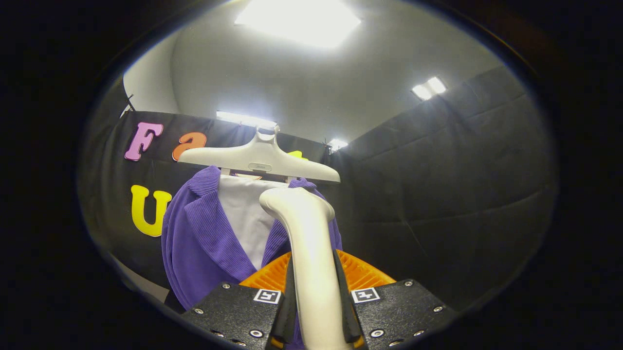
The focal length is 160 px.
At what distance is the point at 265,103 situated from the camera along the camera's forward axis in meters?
2.240

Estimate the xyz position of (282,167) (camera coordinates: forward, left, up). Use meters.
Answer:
(0.336, 0.074, 0.034)

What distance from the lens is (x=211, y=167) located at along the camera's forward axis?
0.850ft

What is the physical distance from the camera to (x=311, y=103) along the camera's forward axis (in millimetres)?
2264

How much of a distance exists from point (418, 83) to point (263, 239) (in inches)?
103.16

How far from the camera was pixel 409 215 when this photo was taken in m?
0.537

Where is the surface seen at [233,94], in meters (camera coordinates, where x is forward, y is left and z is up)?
(1.897, 1.301, 1.562)

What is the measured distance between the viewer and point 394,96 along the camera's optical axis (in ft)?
6.245

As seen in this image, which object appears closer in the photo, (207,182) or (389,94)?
(207,182)

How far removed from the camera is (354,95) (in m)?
2.034

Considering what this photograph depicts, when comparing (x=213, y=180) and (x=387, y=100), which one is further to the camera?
(x=387, y=100)

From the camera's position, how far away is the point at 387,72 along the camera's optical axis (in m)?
1.458

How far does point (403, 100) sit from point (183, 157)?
2759mm

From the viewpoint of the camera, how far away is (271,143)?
34.6cm

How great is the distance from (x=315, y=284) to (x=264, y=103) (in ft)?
9.125

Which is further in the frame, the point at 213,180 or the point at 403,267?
the point at 403,267

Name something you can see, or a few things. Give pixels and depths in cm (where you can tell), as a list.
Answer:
- wide pale hanger (258, 163)
- white shirt (243, 214): 25.8 cm
- purple corduroy jacket (199, 243): 17.8 cm
- garment steamer (306, 243): 11.9 cm

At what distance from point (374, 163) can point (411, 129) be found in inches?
11.31
